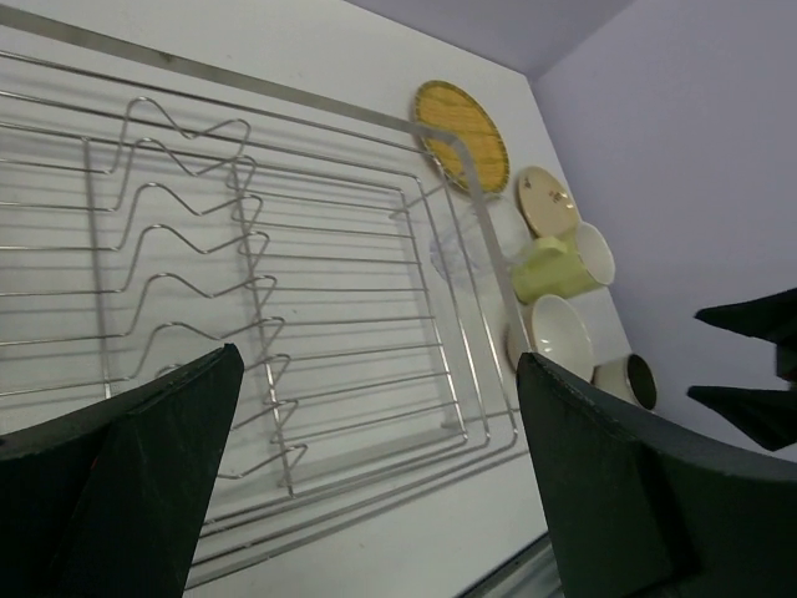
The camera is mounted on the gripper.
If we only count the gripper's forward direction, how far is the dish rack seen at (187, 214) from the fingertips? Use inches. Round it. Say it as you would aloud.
nine inches
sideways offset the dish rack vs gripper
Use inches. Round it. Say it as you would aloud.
left by seven inches
